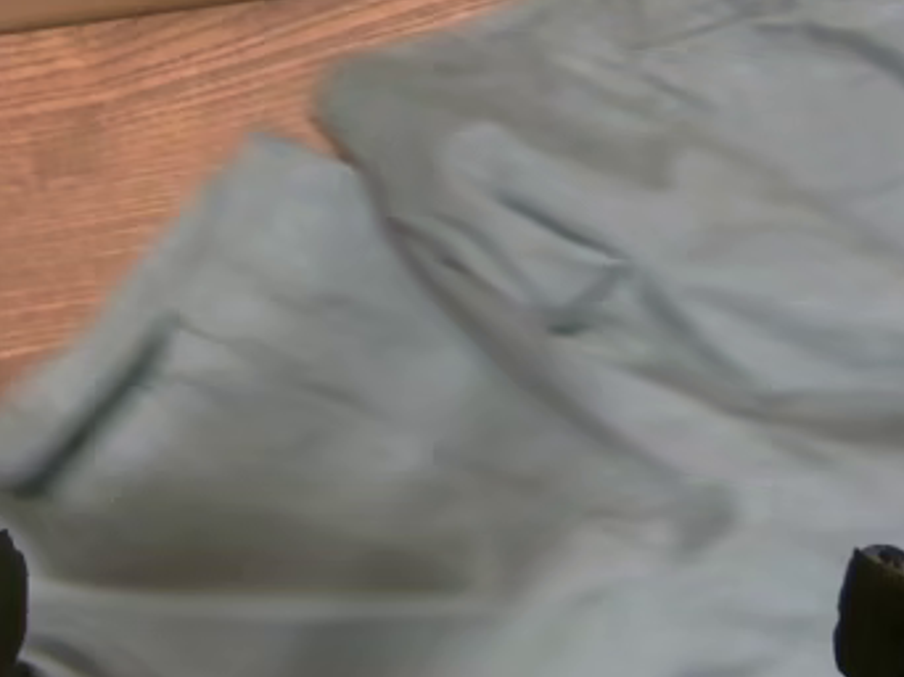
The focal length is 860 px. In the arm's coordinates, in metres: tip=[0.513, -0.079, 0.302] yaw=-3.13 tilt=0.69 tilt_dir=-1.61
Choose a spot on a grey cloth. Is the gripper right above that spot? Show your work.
Grey cloth: pixel (471, 440)
Where the gripper would land: (409, 504)
Gap right in the picture ~ 0.029 m
Gap up in the picture ~ 0.029 m
Picture right, in the arm's axes = (cos(yaw), sin(yaw)) = (cos(-3.13), sin(-3.13)) = (-1.000, -0.012)
Picture up, in the arm's axes = (-sin(yaw), cos(yaw)) = (0.012, -1.000)
Move = gap right * picture right + gap up * picture up = 0.029 * (-1.000, -0.012) + 0.029 * (0.012, -1.000) = (-0.029, -0.029) m
New position = tip + move = (0.513, -0.079) + (-0.029, -0.029) = (0.484, -0.108) m
Distance to move = sqrt((-0.029)**2 + (-0.029)**2) = 0.041 m
Lined up (within 0.02 m)? 0.041 >= 0.02, so no
